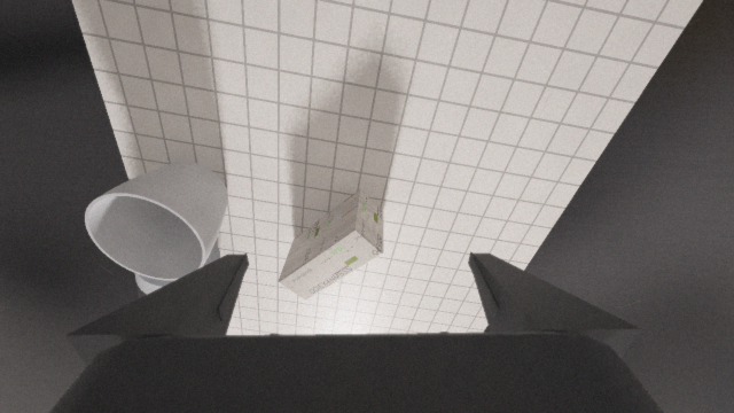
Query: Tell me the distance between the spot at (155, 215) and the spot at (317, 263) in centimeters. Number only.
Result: 12.8
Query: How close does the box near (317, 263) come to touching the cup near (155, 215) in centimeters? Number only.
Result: 4.8
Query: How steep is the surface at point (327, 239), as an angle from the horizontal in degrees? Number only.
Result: 90
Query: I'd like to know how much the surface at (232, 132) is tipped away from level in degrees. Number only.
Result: 0
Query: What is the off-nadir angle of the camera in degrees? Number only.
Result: 35
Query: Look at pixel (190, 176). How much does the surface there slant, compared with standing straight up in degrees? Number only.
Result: 12
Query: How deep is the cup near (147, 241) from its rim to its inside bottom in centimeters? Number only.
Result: 5.3
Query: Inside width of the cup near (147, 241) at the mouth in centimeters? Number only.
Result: 6.5
